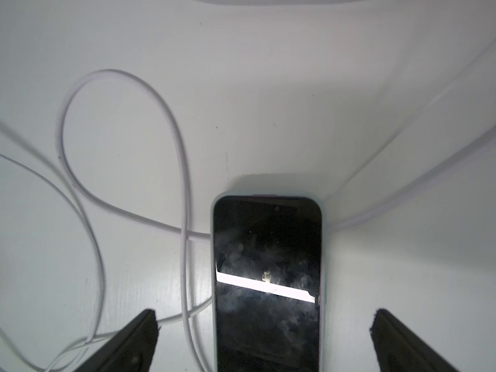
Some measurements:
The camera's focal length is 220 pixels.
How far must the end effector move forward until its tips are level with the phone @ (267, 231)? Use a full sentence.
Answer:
In the gripper's forward direction, the gap from the tips to the phone @ (267, 231) measures 54 millimetres.
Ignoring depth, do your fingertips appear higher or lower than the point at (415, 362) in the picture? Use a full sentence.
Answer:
In the picture, the fingertips appear higher than the point at (415, 362).
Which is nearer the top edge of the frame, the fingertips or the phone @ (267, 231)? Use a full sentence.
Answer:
The phone @ (267, 231) is closer to the top edge than the fingertips.
